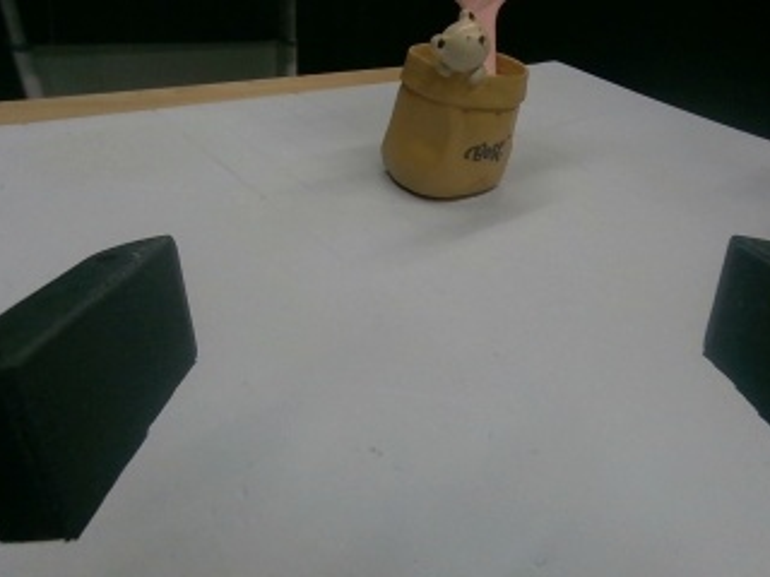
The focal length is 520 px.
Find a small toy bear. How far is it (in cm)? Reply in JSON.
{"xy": [460, 46], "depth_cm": 27.1}
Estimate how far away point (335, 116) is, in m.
0.423
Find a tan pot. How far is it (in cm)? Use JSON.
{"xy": [446, 147], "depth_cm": 30.7}
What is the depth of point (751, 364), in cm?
8.2
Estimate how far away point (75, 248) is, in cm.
23.7
